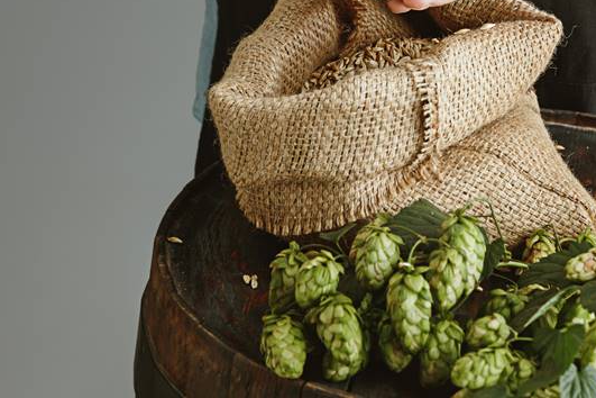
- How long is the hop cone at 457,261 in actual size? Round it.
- About 2 in, I think.
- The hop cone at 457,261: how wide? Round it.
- Something like 1 in.
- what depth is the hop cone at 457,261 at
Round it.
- Depth: 34 in.
